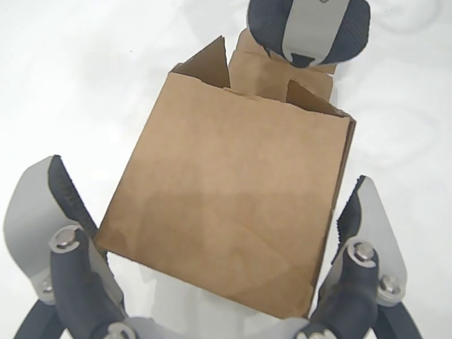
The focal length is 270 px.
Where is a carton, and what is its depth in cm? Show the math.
Position in the image: (224, 200)
Edge pixels: (141, 134), (332, 212)
Span in the image = sqrt((332 - 141)^2 + (212 - 134)^2) = 206 px
True span: about 8.0 cm
Distance from the camera = focal length * true span / span in the image = 270 * 8.0 / 206 = 10.5 cm
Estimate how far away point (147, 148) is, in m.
0.110
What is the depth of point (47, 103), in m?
0.221
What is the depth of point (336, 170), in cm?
10.0
